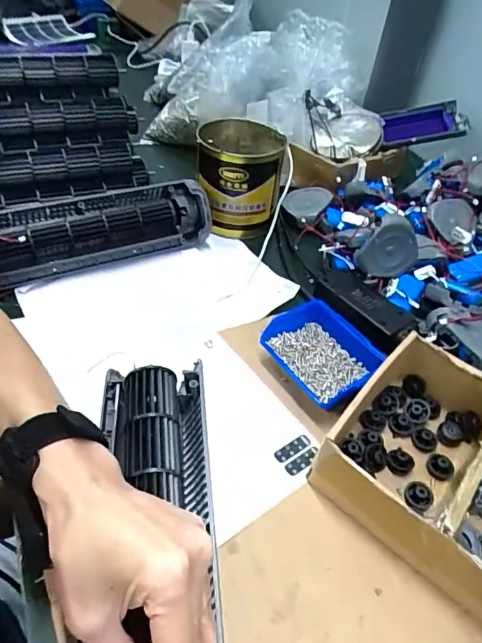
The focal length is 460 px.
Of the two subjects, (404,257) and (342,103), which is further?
(342,103)

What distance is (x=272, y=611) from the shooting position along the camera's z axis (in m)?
0.328

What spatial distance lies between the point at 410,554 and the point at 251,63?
635 mm

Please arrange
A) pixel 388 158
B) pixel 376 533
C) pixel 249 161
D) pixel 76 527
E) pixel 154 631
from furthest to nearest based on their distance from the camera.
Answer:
1. pixel 388 158
2. pixel 249 161
3. pixel 376 533
4. pixel 76 527
5. pixel 154 631

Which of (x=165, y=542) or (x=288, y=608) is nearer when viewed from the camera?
(x=165, y=542)

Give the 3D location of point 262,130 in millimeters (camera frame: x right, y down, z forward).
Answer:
(29, -263, 636)

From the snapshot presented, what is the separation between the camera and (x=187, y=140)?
0.755 m

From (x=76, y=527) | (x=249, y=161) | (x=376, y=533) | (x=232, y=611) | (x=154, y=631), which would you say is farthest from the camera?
(x=249, y=161)

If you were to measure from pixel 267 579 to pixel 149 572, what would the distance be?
0.155m

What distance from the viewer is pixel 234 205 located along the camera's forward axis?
0.597m

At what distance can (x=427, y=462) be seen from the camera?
0.421 m

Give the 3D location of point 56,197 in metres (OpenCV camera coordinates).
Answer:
(-0.233, -0.156, 0.583)

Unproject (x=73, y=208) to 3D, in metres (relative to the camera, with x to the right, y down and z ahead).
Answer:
(-0.201, -0.135, 0.554)

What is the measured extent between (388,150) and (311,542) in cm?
59.9

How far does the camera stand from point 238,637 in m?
0.314

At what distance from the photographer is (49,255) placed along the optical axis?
0.540 m

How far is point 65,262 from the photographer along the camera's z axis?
532 millimetres

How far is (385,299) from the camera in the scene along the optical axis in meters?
0.546

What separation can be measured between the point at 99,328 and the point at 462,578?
0.473m

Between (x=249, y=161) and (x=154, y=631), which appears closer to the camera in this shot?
(x=154, y=631)

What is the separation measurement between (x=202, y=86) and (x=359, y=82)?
31.9 cm

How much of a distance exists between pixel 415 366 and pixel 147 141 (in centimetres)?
57.3

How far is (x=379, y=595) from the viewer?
0.342m
